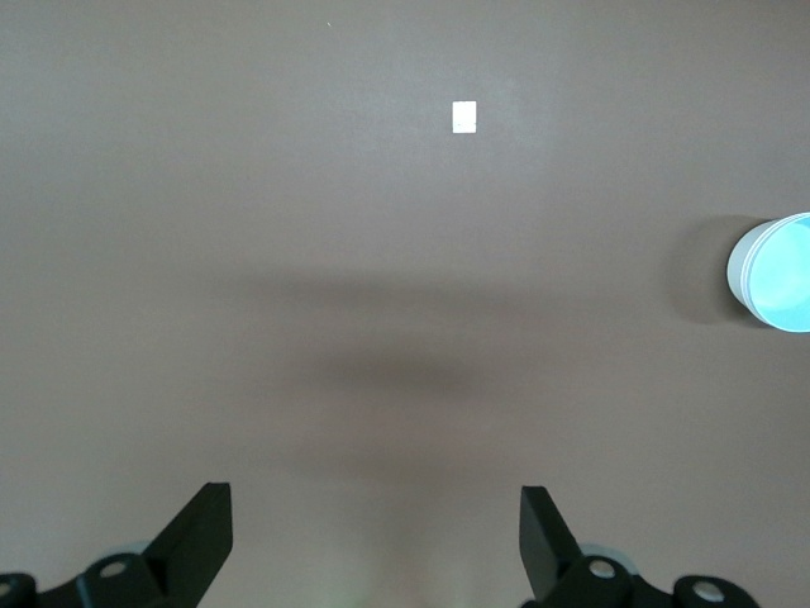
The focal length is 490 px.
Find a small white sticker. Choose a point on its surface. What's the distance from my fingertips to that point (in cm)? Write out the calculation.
Where the fingertips would meet: at (378, 495), depth ≈ 16.4 cm
Small white sticker: at (465, 113), depth ≈ 49.2 cm
Forward = object depth - fingertip depth = 49.2 - 16.4 = 32.8 cm
Right of the fingertips ≈ 6.7 cm
Down from the fingertips ≈ -26.0 cm
Total distance = √(forward² + right² + down²) = √(32.8² + 6.7² + (-26.0)²) = 42.4 cm
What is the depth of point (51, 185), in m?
0.520
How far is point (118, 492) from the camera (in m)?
0.622
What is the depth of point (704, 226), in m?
0.518
